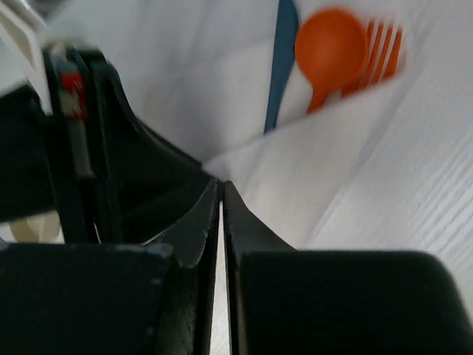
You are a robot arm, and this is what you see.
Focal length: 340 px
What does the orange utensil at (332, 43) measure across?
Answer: about 0.039 m
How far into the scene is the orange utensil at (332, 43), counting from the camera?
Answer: about 0.187 m
